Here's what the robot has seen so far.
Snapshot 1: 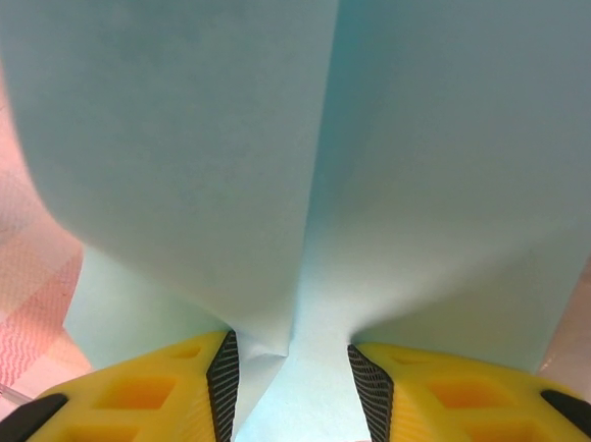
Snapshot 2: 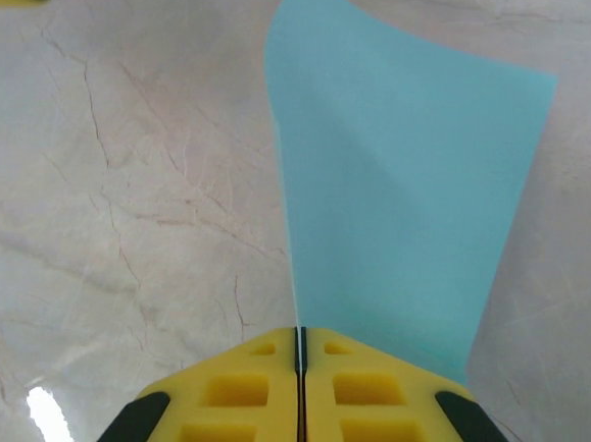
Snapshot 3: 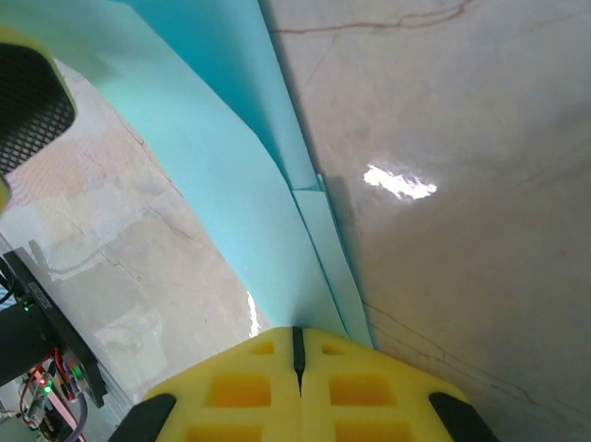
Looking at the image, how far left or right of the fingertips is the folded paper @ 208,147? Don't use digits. Two centimetres left
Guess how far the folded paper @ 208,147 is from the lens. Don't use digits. Nine centimetres
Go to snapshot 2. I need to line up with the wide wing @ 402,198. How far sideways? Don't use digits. Four centimetres right
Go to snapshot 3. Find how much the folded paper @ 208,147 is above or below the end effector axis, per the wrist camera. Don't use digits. Four centimetres up
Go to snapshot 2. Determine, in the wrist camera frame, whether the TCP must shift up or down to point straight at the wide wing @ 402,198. Up
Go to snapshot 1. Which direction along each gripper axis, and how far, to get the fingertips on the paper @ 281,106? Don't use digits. Zero centimetres left, then six centimetres up, then zero centimetres back
